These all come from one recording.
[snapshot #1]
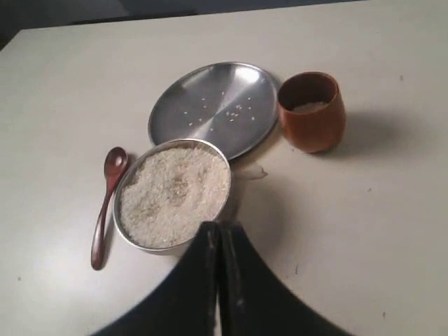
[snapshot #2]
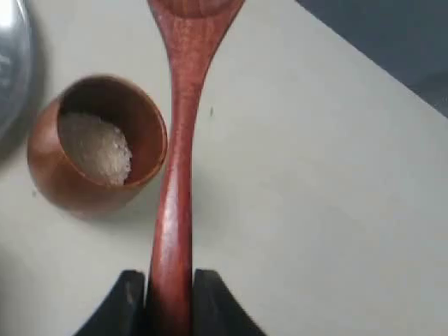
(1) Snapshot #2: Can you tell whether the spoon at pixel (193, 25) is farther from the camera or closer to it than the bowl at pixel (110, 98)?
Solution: closer
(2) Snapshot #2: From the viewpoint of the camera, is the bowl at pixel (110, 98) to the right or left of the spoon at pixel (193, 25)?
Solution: left
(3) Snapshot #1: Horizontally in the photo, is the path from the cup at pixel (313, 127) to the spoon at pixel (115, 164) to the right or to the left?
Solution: left
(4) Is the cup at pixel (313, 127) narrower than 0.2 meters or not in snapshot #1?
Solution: Yes.
